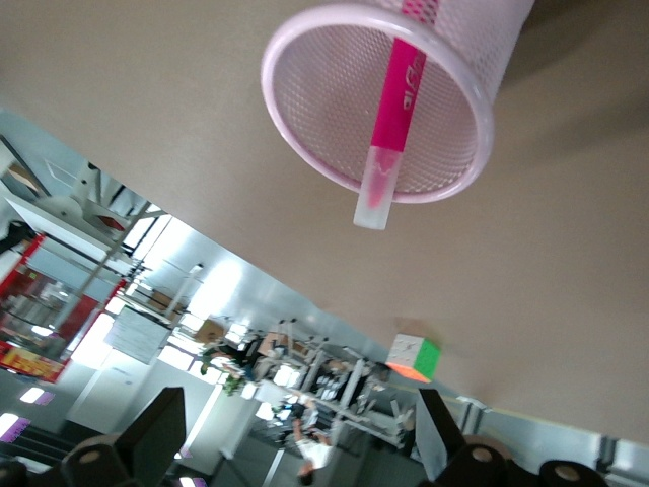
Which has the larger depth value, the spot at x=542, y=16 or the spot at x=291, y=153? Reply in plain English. The spot at x=291, y=153 is further away.
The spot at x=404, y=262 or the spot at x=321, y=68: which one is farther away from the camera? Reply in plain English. The spot at x=404, y=262 is the more distant one.
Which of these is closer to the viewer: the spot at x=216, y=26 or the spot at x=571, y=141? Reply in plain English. Closer: the spot at x=571, y=141
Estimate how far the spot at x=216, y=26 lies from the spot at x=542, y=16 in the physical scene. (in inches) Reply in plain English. Straight line: 7.8 in.
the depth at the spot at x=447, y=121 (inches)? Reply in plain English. It's roughly 7.1 in from the lens.
